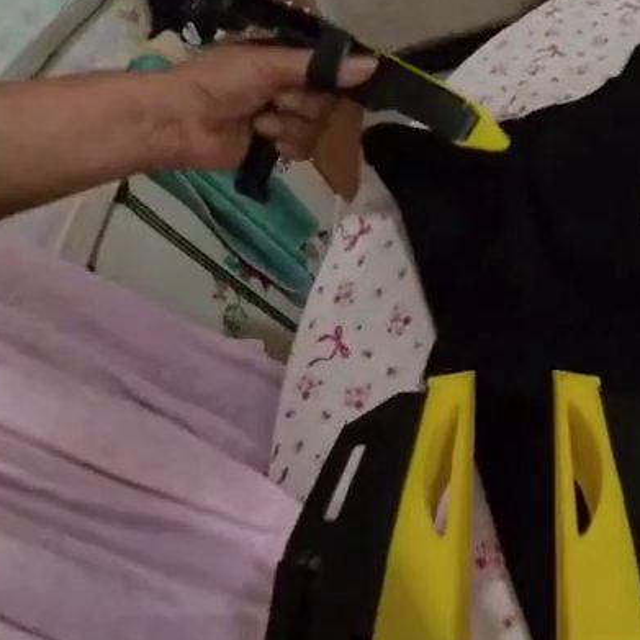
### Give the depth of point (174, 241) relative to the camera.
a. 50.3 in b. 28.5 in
b. 28.5 in

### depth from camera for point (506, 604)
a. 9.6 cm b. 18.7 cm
b. 18.7 cm

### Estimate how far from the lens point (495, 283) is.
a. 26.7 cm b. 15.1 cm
a. 26.7 cm

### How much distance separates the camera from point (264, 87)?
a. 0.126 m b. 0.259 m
b. 0.259 m

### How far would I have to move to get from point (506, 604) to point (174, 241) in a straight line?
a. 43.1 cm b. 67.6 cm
b. 67.6 cm

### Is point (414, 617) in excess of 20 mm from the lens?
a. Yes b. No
a. Yes

